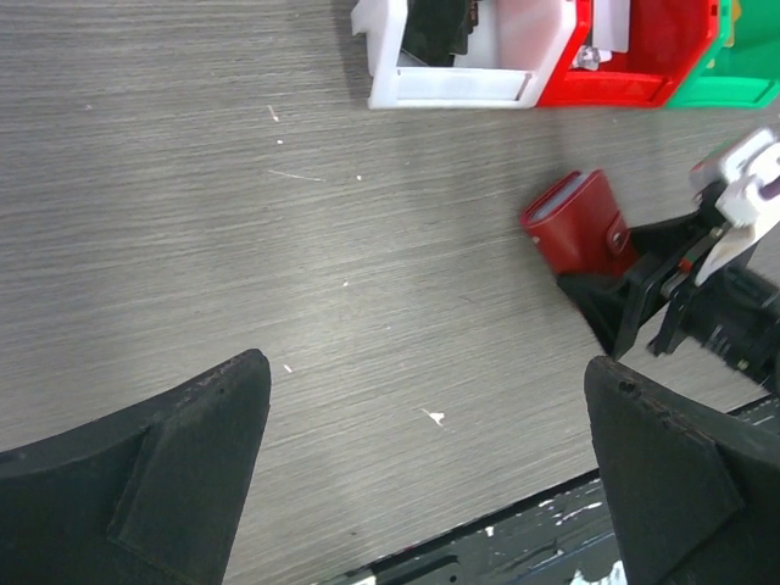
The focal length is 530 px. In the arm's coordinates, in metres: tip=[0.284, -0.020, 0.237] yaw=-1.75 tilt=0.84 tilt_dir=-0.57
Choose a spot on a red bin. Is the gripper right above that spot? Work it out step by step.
Red bin: at (636, 79)
Spot straight below the gripper: (299, 288)
Offset right in the picture ≈ 0.236 m
Offset up in the picture ≈ 0.149 m
Picture right, in the arm's axes = (cos(yaw), sin(yaw)) = (cos(-1.75), sin(-1.75)) = (-0.178, -0.984)
Picture up, in the arm's axes = (-sin(yaw), cos(yaw)) = (0.984, -0.178)
Move = offset right × picture right + offset up × picture up = 0.236 × (-0.178, -0.984) + 0.149 × (0.984, -0.178) = (0.105, -0.259) m
New position = tip + move = (0.284, -0.020) + (0.105, -0.259) = (0.389, -0.279) m
Length of the move = √(0.105² + (-0.259)²) = 0.279 m
Lined up (within 0.02 m)? 0.279 ≥ 0.02, so no
